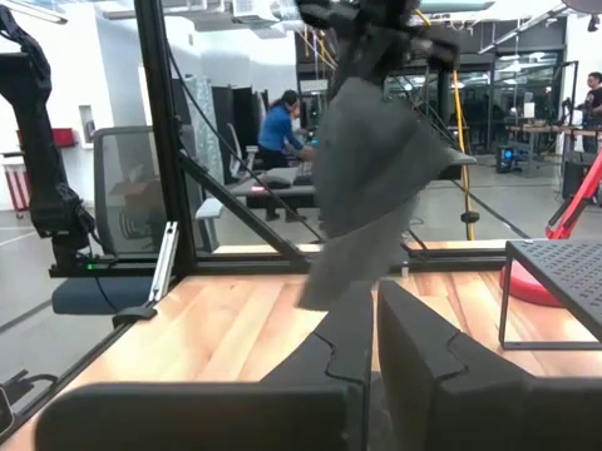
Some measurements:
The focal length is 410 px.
the point at column 444, row 251 distance to camera: 0.78 meters
the point at column 192, row 306 z-depth: 0.67 meters
depth to the point at column 291, row 46: 4.78 meters
greater camera distance (the point at column 494, row 105, the point at column 198, row 259): The point at column 494, row 105
more remote of the point at column 311, row 84 and the point at column 35, row 321: The point at column 311, row 84
